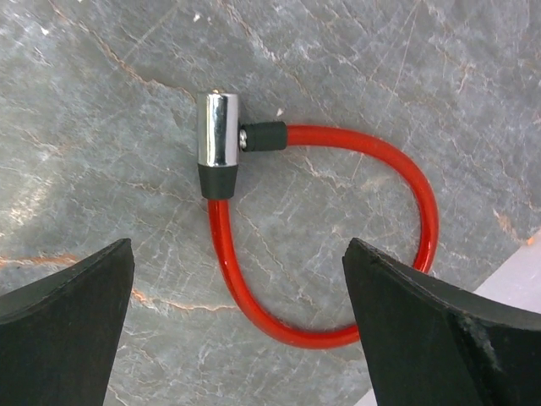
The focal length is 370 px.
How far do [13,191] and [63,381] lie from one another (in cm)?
14.0

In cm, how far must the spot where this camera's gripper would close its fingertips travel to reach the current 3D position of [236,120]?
8.1

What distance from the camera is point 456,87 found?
0.281 meters

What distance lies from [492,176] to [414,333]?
0.290 m

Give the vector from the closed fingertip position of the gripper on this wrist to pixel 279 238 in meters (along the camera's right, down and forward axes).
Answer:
(0.019, 0.008, 0.114)

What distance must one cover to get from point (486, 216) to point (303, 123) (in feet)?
0.701

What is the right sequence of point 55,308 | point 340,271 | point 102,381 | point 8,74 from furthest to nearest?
point 340,271 > point 8,74 > point 102,381 > point 55,308

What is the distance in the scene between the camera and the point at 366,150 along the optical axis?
25.4 cm

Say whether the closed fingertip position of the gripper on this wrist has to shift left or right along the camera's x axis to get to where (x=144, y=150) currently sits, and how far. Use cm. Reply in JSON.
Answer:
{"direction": "left", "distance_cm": 6.0}

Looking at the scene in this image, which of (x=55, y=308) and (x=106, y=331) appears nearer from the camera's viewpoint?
(x=55, y=308)

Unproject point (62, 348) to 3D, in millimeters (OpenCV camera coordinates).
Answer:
(-51, 36, 86)

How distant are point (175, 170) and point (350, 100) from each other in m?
0.125

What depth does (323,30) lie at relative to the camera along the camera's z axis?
225 millimetres

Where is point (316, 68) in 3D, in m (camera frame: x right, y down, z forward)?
(0.028, -0.084, 0.231)

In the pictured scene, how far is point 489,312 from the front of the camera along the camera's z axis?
0.257ft

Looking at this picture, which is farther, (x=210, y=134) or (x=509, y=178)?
(x=509, y=178)

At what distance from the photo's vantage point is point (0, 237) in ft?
0.619

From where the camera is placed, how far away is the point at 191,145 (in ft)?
0.706

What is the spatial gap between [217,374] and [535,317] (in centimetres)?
25.0

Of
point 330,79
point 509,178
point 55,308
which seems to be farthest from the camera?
point 509,178

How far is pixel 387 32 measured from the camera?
0.243 m

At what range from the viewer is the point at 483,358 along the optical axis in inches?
2.63

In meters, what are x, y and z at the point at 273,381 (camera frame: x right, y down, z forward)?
(0.002, 0.152, 0.309)

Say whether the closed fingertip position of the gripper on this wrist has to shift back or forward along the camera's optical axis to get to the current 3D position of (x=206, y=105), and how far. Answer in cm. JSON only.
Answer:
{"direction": "forward", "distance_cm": 4.4}

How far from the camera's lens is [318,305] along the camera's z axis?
11.77 inches

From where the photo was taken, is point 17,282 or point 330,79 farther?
point 330,79

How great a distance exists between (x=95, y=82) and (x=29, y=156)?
0.052 meters
